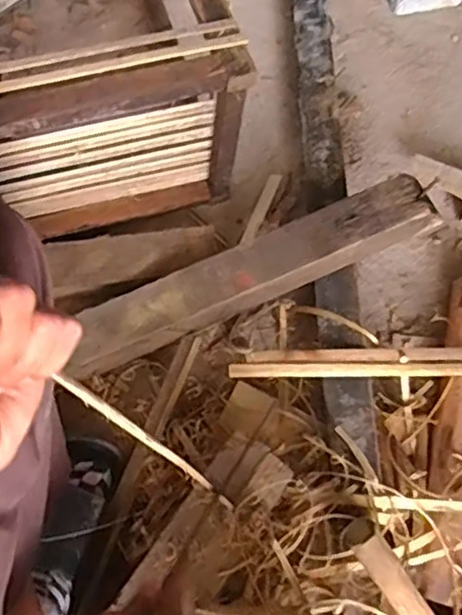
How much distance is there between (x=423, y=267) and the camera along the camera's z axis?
2.771 feet

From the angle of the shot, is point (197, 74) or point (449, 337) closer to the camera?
point (197, 74)

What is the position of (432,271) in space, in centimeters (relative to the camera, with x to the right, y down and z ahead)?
(26.9, -4.9, 84.5)

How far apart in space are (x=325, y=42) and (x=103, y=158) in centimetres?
41.3

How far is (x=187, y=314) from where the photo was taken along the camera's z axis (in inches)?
29.37

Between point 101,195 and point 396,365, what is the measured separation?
1.377 ft

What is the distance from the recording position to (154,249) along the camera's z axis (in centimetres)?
80.7

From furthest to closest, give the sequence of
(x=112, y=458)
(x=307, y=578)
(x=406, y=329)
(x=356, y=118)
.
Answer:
(x=356, y=118) → (x=406, y=329) → (x=112, y=458) → (x=307, y=578)

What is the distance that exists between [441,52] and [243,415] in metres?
0.659

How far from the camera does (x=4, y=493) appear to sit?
0.432m

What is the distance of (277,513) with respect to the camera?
66.9 centimetres

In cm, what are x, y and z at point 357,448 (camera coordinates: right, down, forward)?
(12.9, 14.2, 66.2)

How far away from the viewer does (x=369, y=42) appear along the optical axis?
98.6 centimetres

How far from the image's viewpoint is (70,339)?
309mm

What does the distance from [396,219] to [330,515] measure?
33.4 cm

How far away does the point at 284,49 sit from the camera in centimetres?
97.0

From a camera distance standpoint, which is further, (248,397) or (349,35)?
(349,35)

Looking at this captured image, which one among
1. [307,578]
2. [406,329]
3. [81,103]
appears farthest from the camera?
[406,329]

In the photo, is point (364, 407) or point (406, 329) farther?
point (406, 329)

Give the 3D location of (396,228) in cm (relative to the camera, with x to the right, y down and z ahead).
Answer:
(19.3, -9.2, 73.9)

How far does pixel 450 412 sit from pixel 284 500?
0.731 feet

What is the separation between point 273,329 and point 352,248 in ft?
0.485

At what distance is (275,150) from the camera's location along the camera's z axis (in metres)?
0.910
